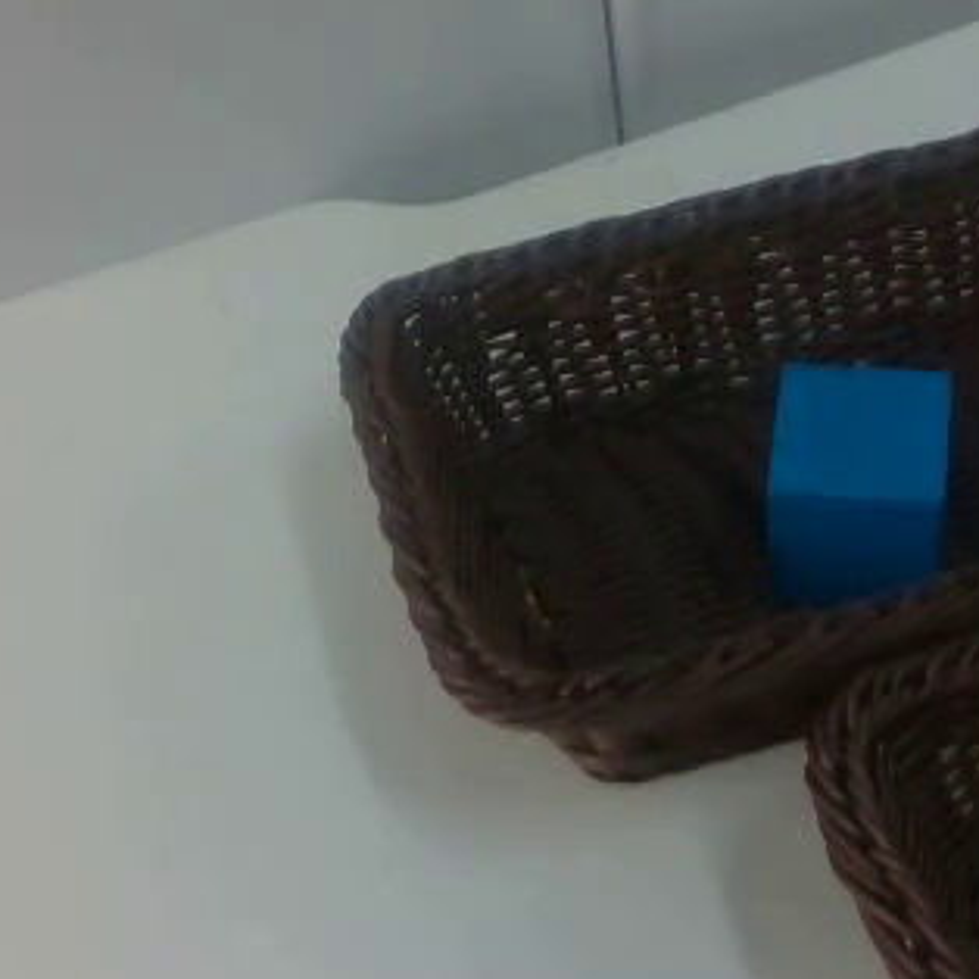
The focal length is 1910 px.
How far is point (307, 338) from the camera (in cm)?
69.3
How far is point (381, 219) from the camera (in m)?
0.74
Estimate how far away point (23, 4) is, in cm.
65.1
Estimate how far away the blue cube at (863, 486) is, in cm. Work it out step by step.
Actual span ≈ 4.9 cm
Opposite edges: (768, 482), (945, 491)
Span in pixels = √((945 - 768)² + (491 - 482)²) = 177 px
Depth = focal length · actual span / span in pixels = 1910 · 4.9 / 177 = 52.9 cm
